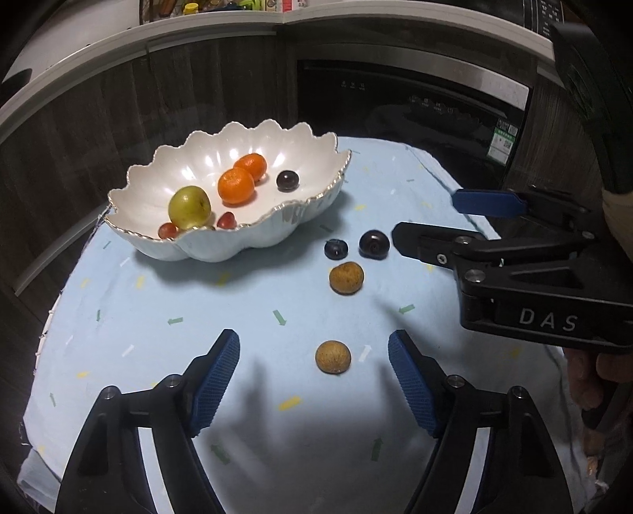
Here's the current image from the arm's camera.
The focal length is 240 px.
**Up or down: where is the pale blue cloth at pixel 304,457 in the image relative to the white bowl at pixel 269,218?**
down

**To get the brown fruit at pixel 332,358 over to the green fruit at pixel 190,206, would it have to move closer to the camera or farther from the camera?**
farther

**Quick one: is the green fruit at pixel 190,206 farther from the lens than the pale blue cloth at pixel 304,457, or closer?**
farther

